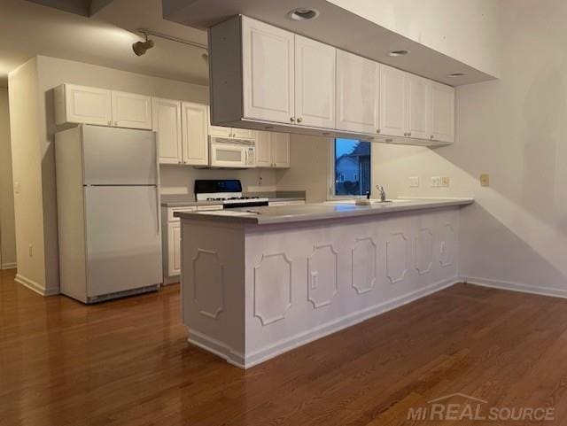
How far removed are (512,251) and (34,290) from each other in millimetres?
4980

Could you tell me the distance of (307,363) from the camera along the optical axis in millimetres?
2566

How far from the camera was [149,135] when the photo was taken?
432 cm

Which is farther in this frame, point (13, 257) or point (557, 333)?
point (13, 257)

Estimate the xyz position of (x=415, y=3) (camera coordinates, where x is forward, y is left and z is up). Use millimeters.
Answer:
(3100, -960, 1532)

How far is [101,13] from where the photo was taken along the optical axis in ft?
10.6

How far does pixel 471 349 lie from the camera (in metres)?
2.74

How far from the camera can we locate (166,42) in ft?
12.8

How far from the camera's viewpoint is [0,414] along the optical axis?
80.7 inches

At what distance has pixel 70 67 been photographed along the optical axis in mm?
4465

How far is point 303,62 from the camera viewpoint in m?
2.99

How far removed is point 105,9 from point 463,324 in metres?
3.58

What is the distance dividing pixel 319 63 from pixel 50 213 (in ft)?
10.6

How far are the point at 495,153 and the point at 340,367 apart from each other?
2949 millimetres

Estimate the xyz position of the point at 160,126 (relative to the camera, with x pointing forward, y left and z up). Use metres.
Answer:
(4.79, 1.38, 0.98)

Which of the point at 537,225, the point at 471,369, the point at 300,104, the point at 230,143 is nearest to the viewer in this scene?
the point at 471,369

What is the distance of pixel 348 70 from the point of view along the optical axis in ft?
11.0

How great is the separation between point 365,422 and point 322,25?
237 centimetres

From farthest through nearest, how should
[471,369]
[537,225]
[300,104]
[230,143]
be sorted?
[230,143]
[537,225]
[300,104]
[471,369]

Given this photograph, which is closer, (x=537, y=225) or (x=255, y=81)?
(x=255, y=81)

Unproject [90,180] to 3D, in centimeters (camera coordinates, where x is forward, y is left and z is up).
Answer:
(396, 180, 31)

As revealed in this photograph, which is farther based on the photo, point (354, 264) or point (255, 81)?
point (354, 264)

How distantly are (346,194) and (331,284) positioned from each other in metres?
2.77
